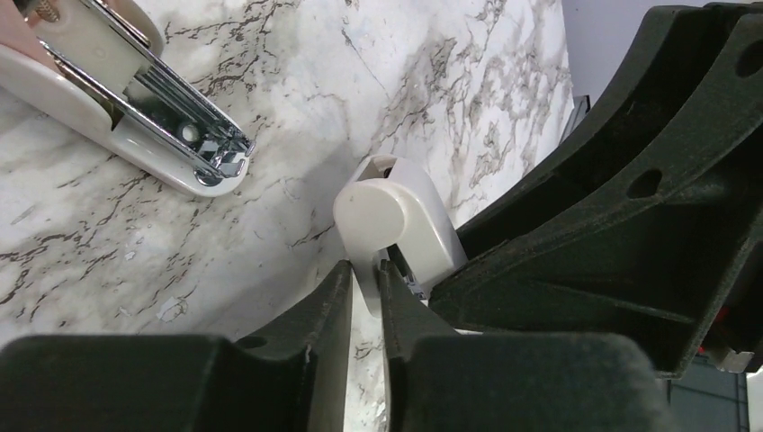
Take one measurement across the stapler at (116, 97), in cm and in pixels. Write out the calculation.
Actual span ≈ 3.2 cm
Edges: (92, 140), (156, 29)
Apparent span = √((156 − 92)² + (140 − 29)²) = 128 px
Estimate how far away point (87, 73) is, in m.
0.083
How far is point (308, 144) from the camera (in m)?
0.161
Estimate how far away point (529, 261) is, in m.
0.122
